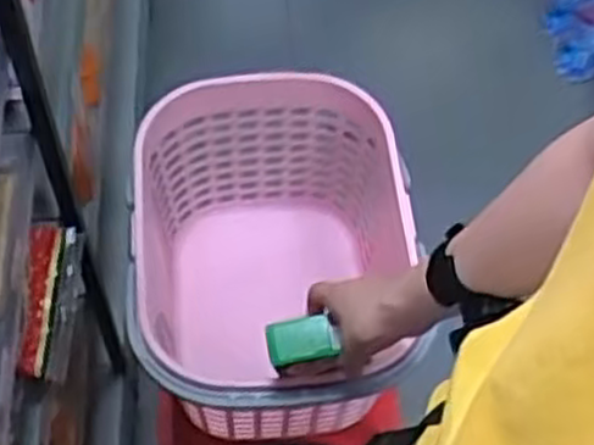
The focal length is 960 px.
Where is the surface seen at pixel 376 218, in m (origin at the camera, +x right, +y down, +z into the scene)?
(0.103, -0.004, 1.254)

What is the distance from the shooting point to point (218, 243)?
130.8 centimetres

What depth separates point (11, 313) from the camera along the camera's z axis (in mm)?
934

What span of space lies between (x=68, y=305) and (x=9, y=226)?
15.1cm

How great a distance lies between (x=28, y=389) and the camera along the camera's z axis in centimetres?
109.5

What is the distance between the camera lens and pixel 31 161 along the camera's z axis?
42.33 inches

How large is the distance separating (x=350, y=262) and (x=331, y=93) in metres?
0.252

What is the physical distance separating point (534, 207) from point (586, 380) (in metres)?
0.286

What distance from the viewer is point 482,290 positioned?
0.712 metres

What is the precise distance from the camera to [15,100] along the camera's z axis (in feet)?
3.526

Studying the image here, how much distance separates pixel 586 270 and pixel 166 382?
631 mm

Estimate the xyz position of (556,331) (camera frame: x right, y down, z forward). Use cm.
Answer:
(10.4, 4.4, 38.3)

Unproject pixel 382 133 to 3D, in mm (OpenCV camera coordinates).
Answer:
(103, -107, 1168)

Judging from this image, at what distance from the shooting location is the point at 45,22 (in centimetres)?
125.0

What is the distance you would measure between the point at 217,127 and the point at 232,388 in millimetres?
389

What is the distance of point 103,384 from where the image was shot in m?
1.600

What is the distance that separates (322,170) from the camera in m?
1.277
